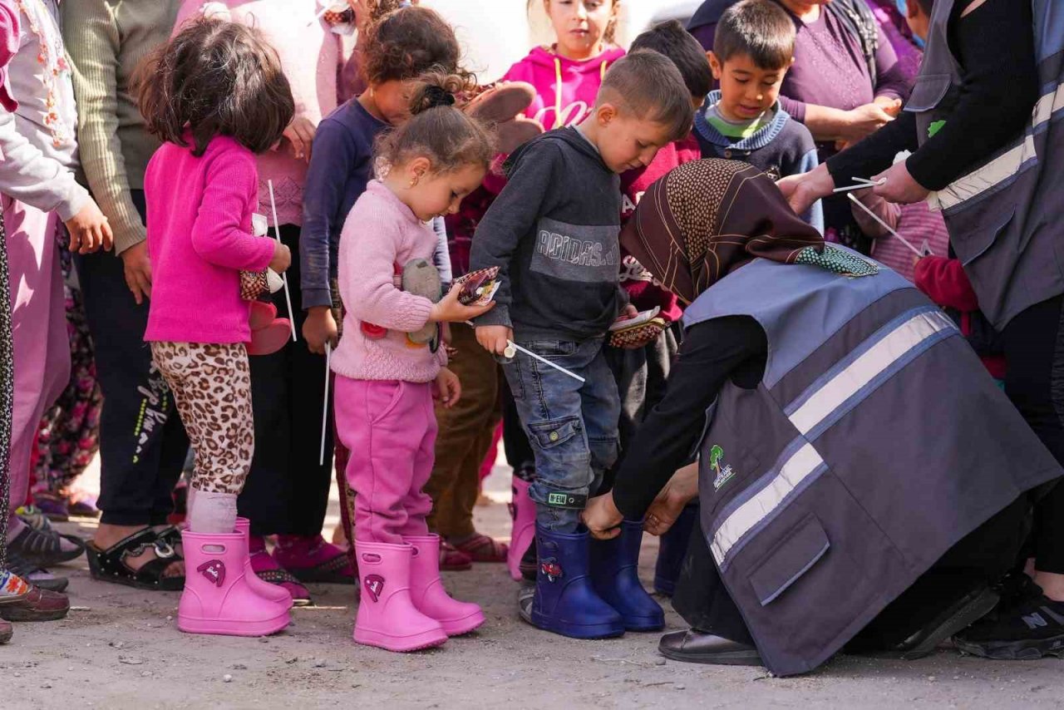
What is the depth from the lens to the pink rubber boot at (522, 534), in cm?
416.8
